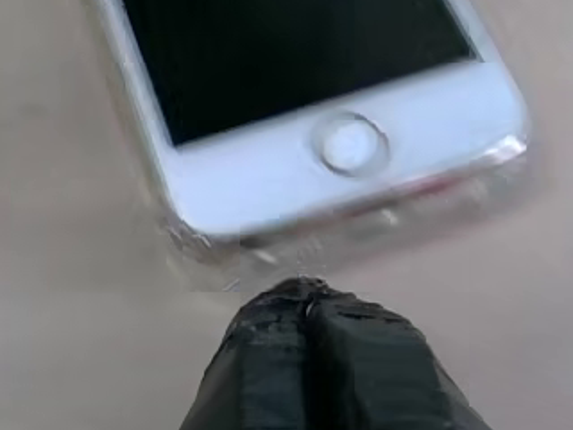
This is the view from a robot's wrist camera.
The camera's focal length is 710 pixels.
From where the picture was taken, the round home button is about 107 mm away.
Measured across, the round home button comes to 11 mm.
